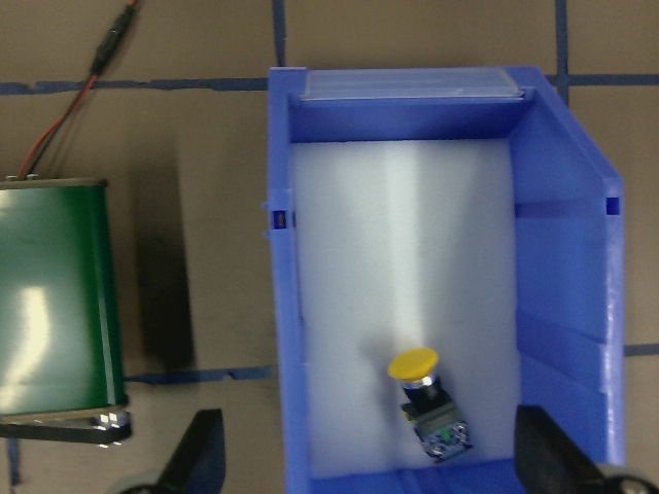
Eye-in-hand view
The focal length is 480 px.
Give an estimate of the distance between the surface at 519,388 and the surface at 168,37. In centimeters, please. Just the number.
40.1
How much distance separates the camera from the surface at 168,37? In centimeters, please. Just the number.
38.5
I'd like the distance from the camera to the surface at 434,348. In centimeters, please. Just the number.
38.0
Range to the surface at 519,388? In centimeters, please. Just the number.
38.6
